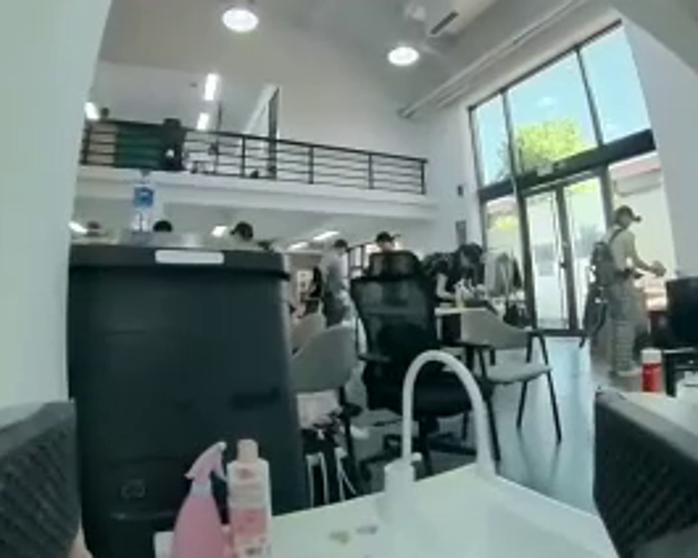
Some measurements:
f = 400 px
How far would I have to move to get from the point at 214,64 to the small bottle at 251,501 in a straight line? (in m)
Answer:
6.486 meters
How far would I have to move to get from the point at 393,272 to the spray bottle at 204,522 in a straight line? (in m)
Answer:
1.779 meters
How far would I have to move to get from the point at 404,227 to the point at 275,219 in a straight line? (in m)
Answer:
2.465 meters
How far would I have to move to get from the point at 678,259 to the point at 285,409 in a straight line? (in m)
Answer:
4.925 meters
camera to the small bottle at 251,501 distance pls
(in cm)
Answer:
59.5 centimeters
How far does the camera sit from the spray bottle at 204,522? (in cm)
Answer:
56.4 centimeters
